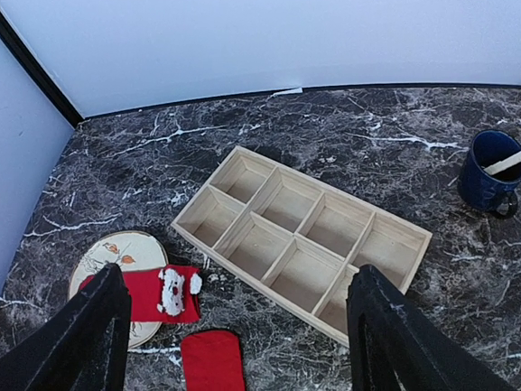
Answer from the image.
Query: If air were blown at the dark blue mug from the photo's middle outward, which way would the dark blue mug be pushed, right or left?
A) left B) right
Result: B
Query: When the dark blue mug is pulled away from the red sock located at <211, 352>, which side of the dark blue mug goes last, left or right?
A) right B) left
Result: B
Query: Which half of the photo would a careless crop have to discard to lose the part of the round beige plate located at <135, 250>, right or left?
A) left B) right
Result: A
